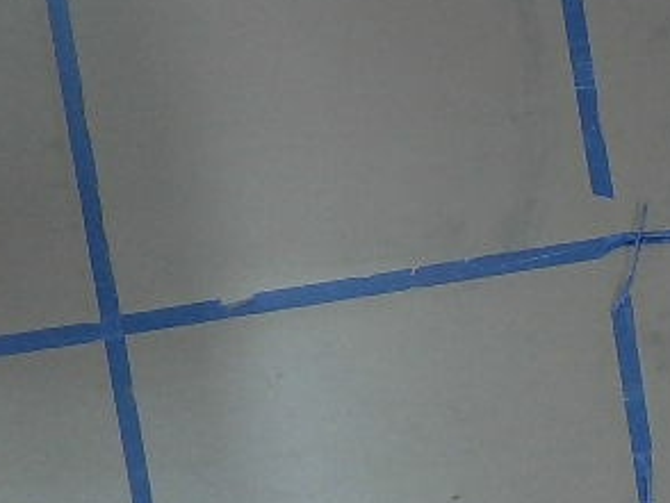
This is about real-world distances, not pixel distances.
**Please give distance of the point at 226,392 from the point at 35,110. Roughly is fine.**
~164 millimetres

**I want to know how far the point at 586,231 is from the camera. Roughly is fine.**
~494 millimetres

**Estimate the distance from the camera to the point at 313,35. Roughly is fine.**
~509 millimetres

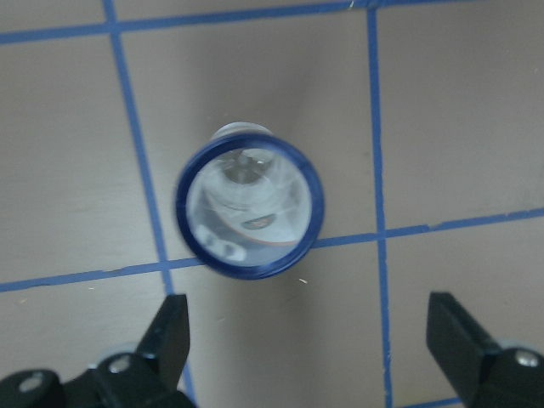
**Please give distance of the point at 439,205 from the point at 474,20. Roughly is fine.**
~191 millimetres

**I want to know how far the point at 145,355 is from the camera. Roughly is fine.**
~107 millimetres

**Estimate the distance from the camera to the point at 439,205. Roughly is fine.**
~442 millimetres

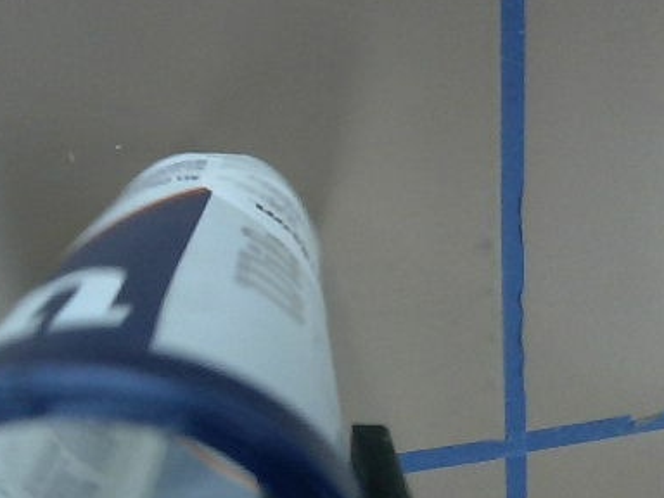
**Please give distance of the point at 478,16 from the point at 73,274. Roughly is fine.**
~207 millimetres

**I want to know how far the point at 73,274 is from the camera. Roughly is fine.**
~161 millimetres

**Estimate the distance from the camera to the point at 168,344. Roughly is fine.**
~123 millimetres

